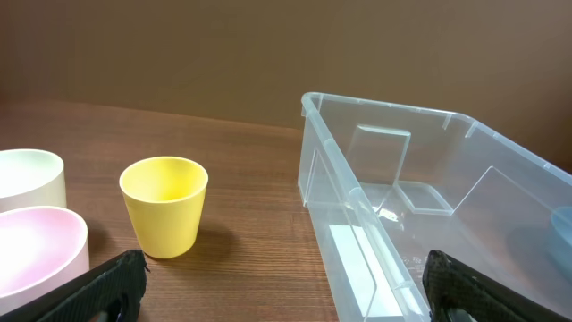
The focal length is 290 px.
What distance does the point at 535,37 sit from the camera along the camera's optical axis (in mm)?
579

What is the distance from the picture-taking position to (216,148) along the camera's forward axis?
505 mm

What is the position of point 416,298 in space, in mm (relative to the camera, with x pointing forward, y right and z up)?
(140, 63, -66)

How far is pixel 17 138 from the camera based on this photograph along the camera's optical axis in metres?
0.43

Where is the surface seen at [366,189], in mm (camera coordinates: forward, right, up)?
(468, 129, -44)

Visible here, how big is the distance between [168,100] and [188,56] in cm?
9.9

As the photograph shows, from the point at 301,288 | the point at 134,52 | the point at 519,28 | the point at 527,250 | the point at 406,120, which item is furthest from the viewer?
the point at 519,28

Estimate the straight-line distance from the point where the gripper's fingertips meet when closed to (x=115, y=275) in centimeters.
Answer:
4.9

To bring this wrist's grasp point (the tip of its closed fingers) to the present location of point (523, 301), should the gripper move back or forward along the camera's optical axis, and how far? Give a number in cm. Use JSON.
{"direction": "back", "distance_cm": 3.4}

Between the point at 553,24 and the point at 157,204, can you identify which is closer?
the point at 157,204

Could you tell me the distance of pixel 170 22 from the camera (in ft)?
1.67

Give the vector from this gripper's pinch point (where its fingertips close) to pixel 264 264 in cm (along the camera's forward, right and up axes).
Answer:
(21.3, -2.2, -7.5)

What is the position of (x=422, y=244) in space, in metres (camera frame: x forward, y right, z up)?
(0.376, 0.177, -0.108)

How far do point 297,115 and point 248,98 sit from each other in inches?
4.31

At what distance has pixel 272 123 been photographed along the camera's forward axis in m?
0.63

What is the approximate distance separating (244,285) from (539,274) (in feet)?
1.10

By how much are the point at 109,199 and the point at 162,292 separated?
0.510 ft

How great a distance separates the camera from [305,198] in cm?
41.1

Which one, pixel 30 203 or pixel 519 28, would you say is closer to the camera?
pixel 30 203

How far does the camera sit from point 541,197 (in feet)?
1.09

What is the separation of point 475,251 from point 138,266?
1.396ft

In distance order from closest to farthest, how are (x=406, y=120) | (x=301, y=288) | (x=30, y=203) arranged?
1. (x=30, y=203)
2. (x=301, y=288)
3. (x=406, y=120)

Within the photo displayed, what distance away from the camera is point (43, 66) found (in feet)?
1.74

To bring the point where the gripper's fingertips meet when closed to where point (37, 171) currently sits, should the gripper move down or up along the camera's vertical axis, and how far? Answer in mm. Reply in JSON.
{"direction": "up", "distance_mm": 25}

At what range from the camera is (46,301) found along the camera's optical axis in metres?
0.06

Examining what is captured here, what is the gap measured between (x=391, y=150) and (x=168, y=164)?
327mm

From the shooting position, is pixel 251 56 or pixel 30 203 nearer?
pixel 30 203
